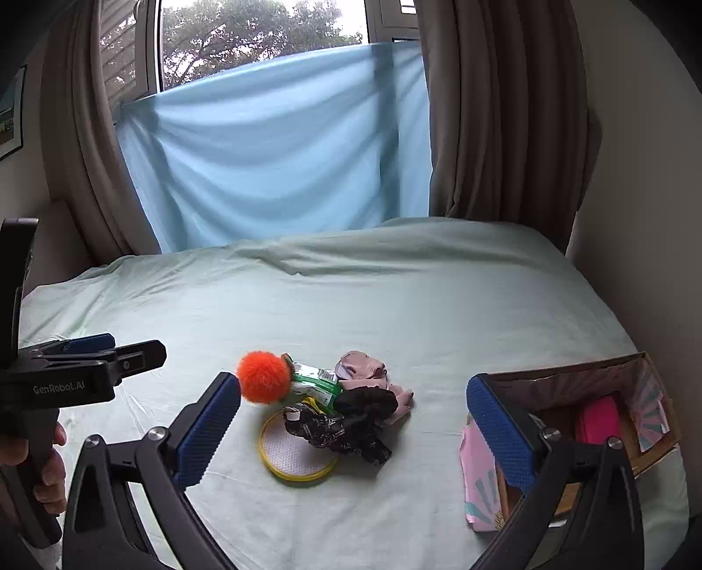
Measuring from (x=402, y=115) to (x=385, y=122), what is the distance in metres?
0.063

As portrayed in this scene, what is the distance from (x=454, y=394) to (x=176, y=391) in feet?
1.389

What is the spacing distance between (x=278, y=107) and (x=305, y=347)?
29.18 inches

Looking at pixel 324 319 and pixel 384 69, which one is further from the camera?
pixel 384 69

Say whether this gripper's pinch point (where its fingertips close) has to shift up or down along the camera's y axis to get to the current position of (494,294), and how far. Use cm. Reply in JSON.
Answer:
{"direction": "up", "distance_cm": 4.6}

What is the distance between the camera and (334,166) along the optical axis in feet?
2.606

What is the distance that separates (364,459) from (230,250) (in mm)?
638

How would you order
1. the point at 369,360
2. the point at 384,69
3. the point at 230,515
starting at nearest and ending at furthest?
1. the point at 230,515
2. the point at 369,360
3. the point at 384,69

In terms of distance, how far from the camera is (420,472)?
249 mm

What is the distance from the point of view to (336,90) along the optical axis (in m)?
0.636

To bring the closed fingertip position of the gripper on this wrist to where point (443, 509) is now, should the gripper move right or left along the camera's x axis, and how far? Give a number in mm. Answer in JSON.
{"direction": "right", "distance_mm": 96}

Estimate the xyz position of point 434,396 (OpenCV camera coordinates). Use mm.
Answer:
(108, 126, 326)

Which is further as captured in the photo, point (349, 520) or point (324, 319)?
point (324, 319)

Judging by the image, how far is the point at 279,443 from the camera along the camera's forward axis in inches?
11.27

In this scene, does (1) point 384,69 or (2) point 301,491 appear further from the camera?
(1) point 384,69

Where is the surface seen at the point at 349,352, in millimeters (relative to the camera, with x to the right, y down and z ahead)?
(-4, 74, 375)

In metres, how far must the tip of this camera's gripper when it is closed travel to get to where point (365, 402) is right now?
0.166

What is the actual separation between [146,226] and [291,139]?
0.682 m

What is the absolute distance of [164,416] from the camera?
0.315 m

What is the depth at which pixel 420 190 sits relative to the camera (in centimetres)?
81.3

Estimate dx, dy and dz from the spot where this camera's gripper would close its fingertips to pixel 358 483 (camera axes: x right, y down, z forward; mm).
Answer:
(6, 166, 118)

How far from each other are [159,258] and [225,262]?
31.1cm

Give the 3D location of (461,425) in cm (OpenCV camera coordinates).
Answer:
(13.6, 15.4, 28.7)

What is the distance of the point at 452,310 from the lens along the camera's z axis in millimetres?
446

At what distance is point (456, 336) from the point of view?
40.1 centimetres

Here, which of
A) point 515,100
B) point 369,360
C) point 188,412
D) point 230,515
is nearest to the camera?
point 188,412

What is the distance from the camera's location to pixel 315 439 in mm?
259
